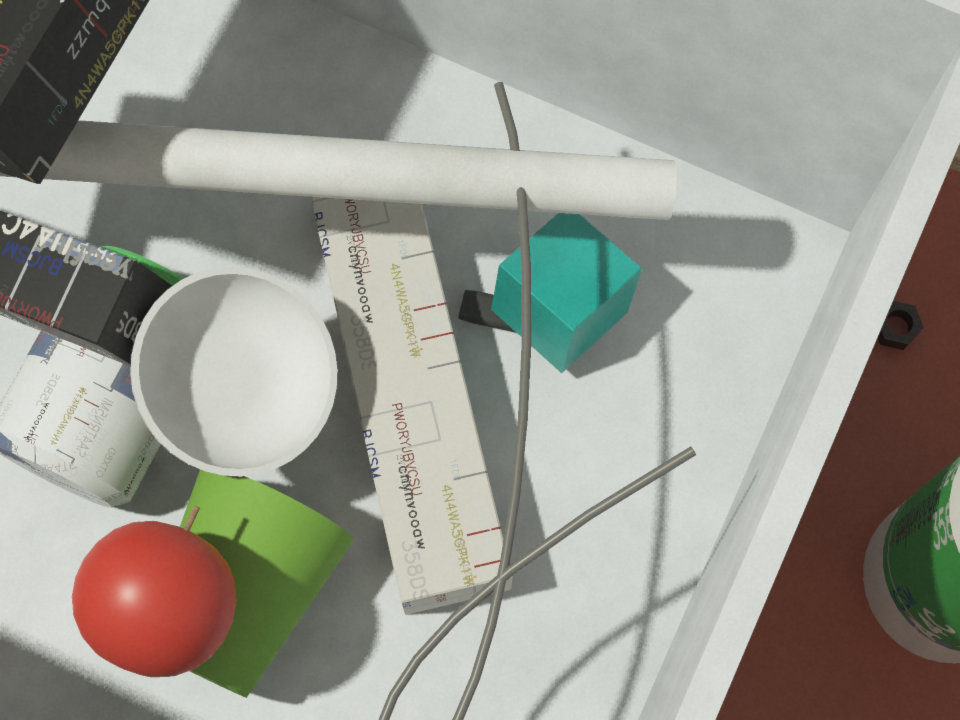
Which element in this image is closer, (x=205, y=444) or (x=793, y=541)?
(x=205, y=444)

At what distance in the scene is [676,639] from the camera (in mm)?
742

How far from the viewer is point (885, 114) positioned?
705mm

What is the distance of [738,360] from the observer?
2.644 ft

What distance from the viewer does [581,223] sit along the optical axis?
0.77 metres

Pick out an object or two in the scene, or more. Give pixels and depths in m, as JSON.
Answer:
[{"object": "cup", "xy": [263, 568], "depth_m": 0.713}, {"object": "block", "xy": [567, 288], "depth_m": 0.759}]

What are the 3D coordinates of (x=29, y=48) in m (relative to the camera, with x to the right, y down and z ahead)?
(-0.162, -0.112, 0.622)

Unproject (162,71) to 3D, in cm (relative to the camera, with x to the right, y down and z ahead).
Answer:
(-15.5, -14.1, 84.7)

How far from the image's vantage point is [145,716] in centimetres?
76.1

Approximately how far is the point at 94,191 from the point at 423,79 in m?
0.17

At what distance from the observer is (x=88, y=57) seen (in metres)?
0.65

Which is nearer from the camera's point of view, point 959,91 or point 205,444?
point 959,91

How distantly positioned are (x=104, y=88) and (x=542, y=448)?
278 mm

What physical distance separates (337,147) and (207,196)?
0.474 feet

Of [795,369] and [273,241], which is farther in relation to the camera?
[273,241]

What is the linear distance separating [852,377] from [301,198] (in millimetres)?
337

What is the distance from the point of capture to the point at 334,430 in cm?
79.7

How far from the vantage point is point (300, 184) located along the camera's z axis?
70.4 cm
